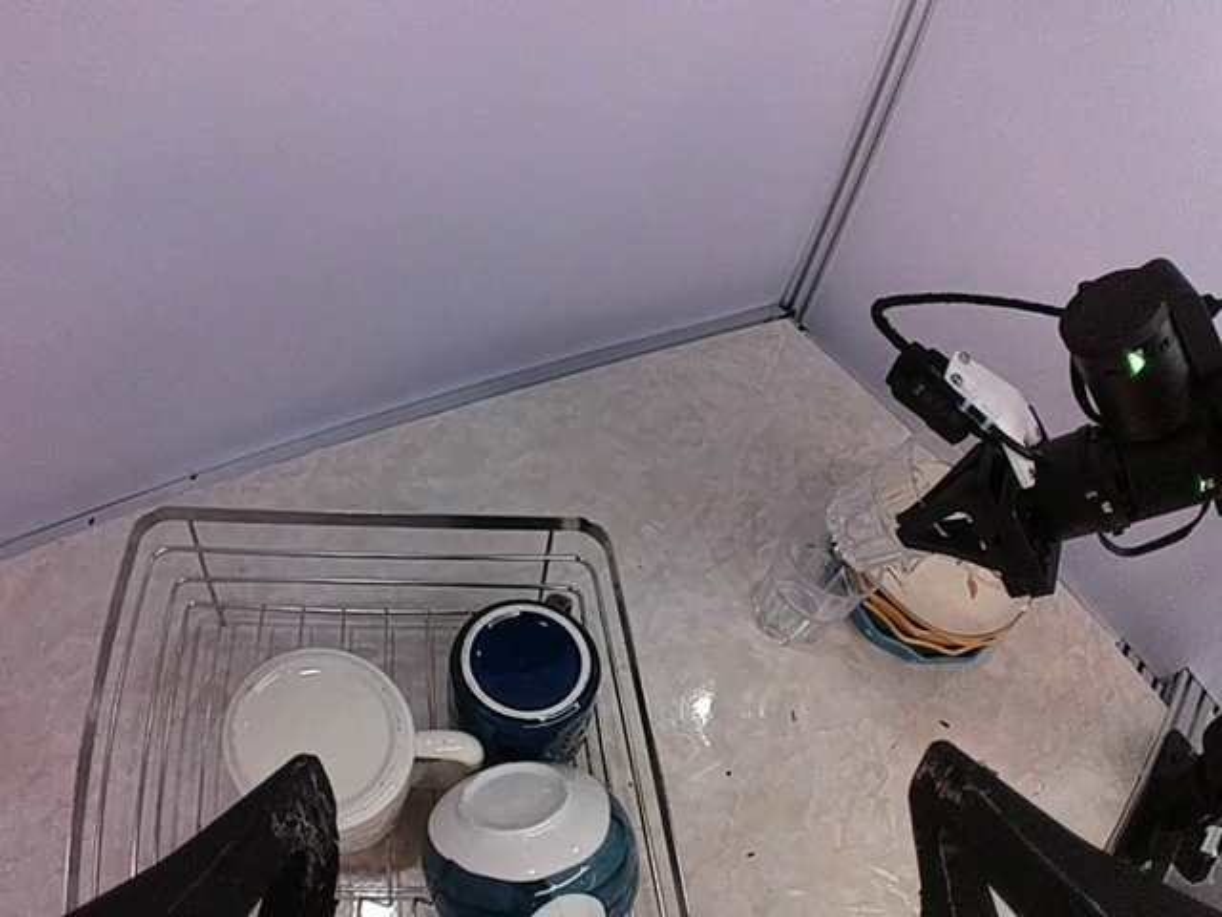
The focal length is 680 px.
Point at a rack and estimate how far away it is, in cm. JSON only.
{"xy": [149, 740], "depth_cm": 35.4}
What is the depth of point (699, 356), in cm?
77.1
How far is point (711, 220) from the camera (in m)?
0.71
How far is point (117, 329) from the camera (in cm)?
39.1
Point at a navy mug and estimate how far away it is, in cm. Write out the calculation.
Location: (524, 660)
Endpoints: (448, 681), (599, 678)
Apparent span = sqrt((599 - 448)**2 + (681 - 678)**2) = 151 px
Physical span ~ 8.1 cm
Distance from the camera = focal length * physical span / apparent span = 680 * 8.1 / 151 = 36.5 cm
